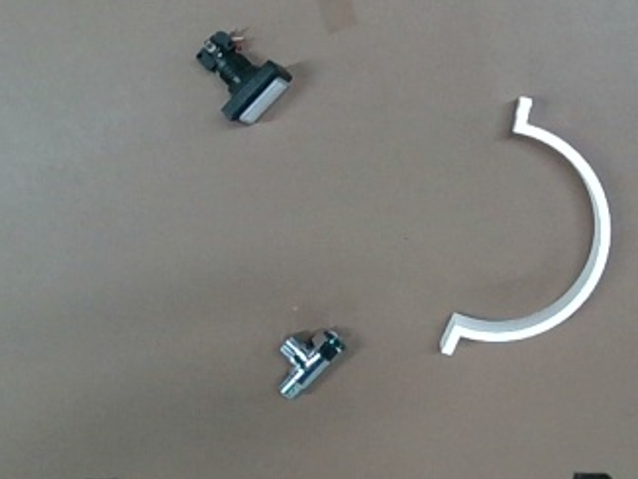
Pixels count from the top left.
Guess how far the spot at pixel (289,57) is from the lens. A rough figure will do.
Roughly 55 cm

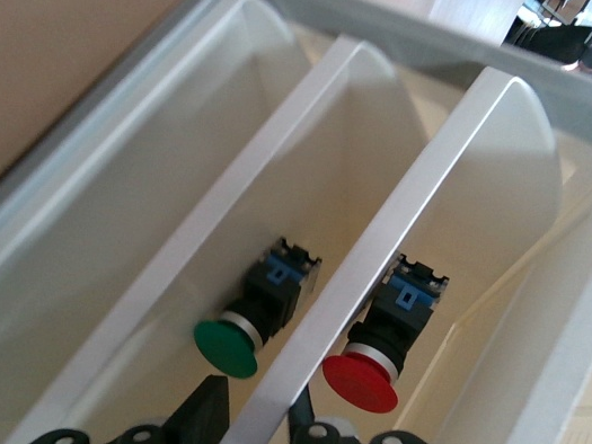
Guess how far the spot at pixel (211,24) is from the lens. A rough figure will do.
Roughly 21 cm

